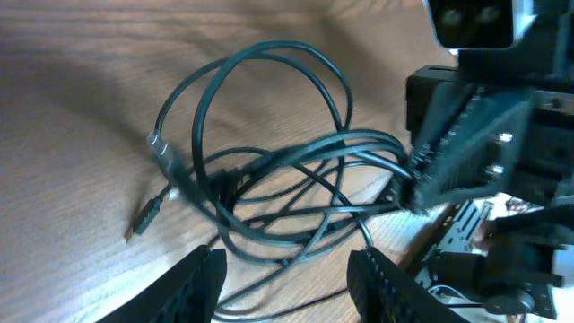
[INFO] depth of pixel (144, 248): 248 mm
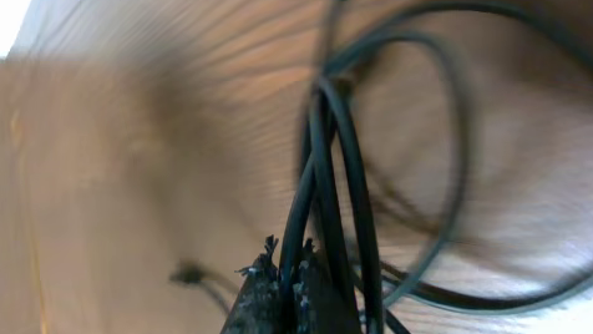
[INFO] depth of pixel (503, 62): 148 mm
